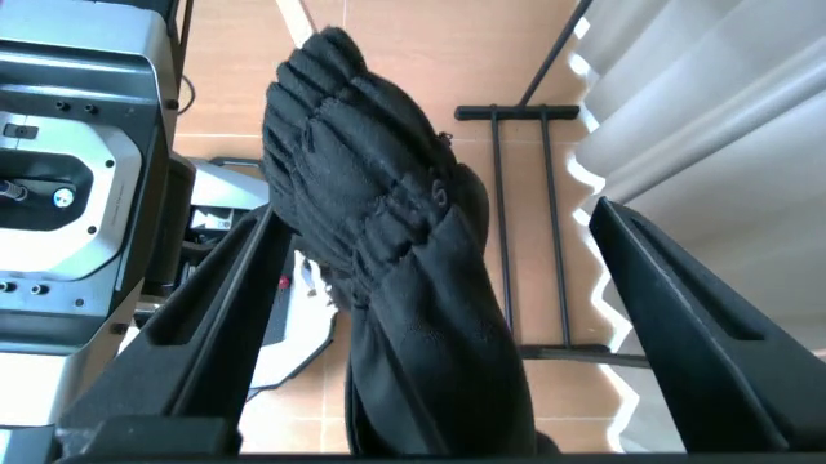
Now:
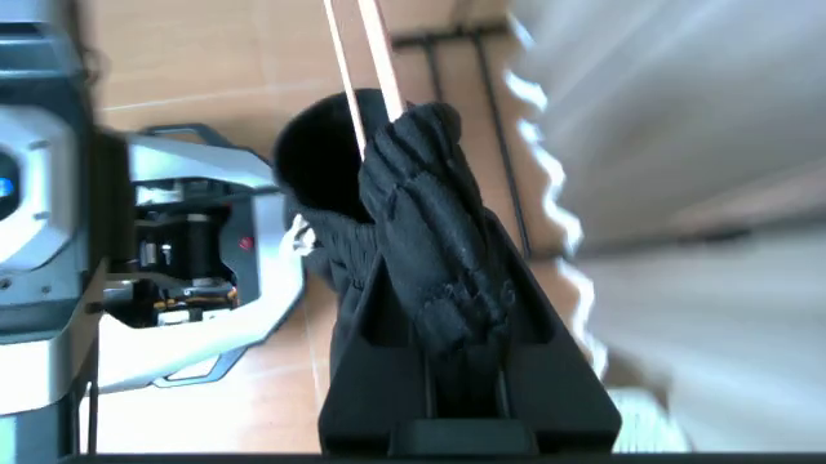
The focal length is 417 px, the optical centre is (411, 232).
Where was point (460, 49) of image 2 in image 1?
[524, 128]
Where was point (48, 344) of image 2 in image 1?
[64, 361]
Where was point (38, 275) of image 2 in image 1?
[76, 286]
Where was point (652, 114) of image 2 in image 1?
[723, 222]
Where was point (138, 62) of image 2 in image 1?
[224, 98]
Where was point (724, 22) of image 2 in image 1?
[816, 141]
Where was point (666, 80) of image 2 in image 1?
[742, 190]
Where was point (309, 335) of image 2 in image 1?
[324, 388]
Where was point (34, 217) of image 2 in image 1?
[88, 229]
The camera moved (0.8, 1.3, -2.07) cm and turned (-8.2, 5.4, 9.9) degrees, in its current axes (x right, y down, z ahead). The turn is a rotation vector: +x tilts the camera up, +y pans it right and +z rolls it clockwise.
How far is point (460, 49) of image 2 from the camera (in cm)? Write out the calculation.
Match in image 1: (524, 128)
Lens distortion: small
With the camera's turn undone = (524, 128) rotated by (8.2, -5.4, -9.9) degrees = (462, 49)
Parallax in x = 462 - 460 = 2 px, too small to triangulate
Depth by eye ≈ 134.2 cm
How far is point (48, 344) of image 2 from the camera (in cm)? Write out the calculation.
Match in image 1: (64, 361)
Lens distortion: small
With the camera's turn undone = (64, 361) rotated by (8.2, -5.4, -9.9) degrees = (34, 369)
Parallax in y = 369 - 344 = 25 px
Pixels from centre = 369 - 232 = 137 px
Depth = (focal length × move down - pixels from centre × move ahead) / parallax = (417 × 1.3 - 137 × (-2.07)) / 25 = (542.1 - (-283.59)) / 25 = 825.69 / 25 = 33.0 cm
